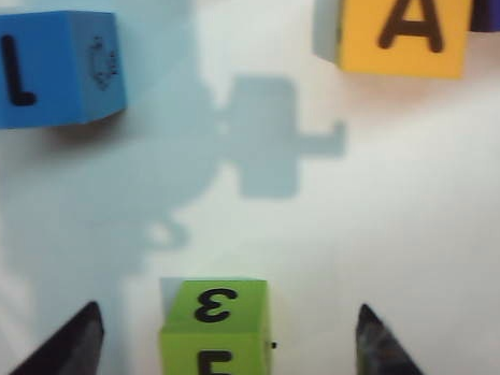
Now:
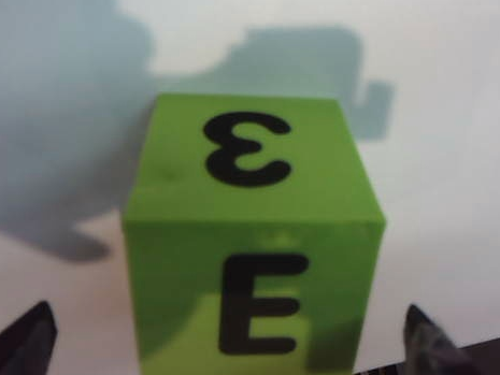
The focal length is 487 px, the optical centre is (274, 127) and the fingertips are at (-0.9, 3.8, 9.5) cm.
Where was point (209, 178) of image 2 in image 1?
[194, 319]
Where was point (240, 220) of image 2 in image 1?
[202, 335]
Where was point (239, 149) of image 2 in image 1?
[210, 306]
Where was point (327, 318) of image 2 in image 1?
out of view
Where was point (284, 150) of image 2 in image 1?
[230, 306]
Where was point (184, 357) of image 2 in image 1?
out of view
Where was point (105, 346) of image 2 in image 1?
out of view
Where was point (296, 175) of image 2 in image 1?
[231, 317]
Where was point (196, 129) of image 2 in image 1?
[194, 298]
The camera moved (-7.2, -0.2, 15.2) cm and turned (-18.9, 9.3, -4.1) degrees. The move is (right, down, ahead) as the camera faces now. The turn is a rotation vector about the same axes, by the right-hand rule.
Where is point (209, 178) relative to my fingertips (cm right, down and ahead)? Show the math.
Match in image 1: (194, 319)
Lens distortion: small
Corrected for the turn = (194, 319) rotated by (18.9, -9.3, 4.1) degrees = (110, 144)
Parallax in x = 110 - 209 = -99 px
Pixels from centre = 110 - 274 = -164 px
Depth = (focal length × move right - pixels from centre × move ahead) / parallax = (487 × (-7.2) - (-164) × 15.2) / (-99) = (-3506.4 - (-2492.8)) / (-99) = -1013.6 / (-99) = 10.2 cm
Right of the camera = (x - centre x) × depth / focal length = (209 - 274) × 10.2 / 487 = -1.4 cm
Down from the camera = (y - centre y) × depth / focal length = (178 - 127) × 10.2 / 487 = 1.1 cm
From the fingertips = (right, down, depth) - fingertips = (-1.4, 1.1, 10.2) - (-0.9, 3.8, 9.5) = (-0.5, -2.7, 0.7) cm
Is that point where the fingertips would close? no
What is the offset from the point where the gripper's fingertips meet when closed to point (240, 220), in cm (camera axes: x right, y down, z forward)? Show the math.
Match in image 1: (202, 335)
Lens distortion: small
Corrected for the turn = (202, 335) rotated by (18.9, -9.3, 4.1) degrees = (118, 159)
Parallax in x = 118 - 240 = -122 px
Pixels from centre = 118 - 274 = -156 px
Depth = (focal length × move right - pixels from centre × move ahead) / parallax = (487 × (-7.2) - (-156) × 15.2) / (-122) = (-3506.4 - (-2371.2)) / (-122) = -1135.2 / (-122) = 9.3 cm
Right of the camera = (x - centre x) × depth / focal length = (240 - 274) × 9.3 / 487 = -0.6 cm
Down from the camera = (y - centre y) × depth / focal length = (220 - 127) × 9.3 / 487 = 1.8 cm
From the fingertips = (right, down, depth) - fingertips = (-0.6, 1.8, 9.3) - (-0.9, 3.8, 9.5) = (0.3, -2.0, -0.2) cm
Is that point where the fingertips would close? no
